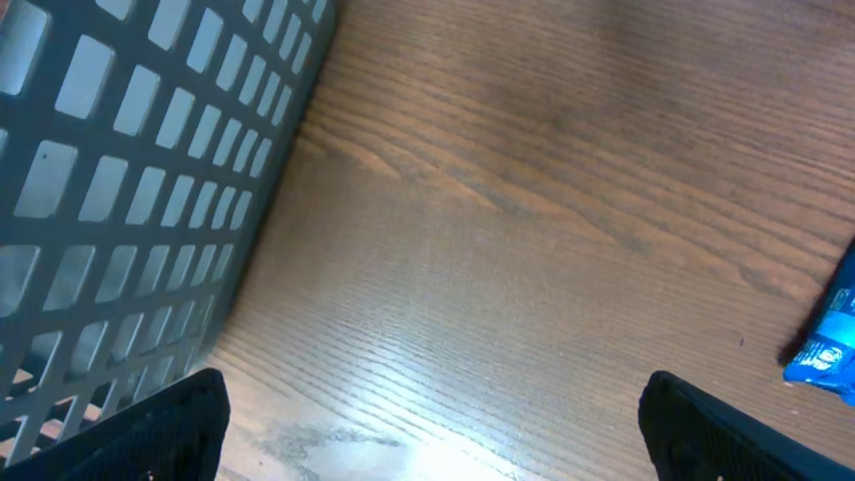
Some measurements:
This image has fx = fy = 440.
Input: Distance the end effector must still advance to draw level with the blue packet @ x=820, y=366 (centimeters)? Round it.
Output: approx. 13 centimeters
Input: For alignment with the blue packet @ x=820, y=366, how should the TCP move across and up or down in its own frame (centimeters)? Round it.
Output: right 24 centimeters; down 11 centimeters
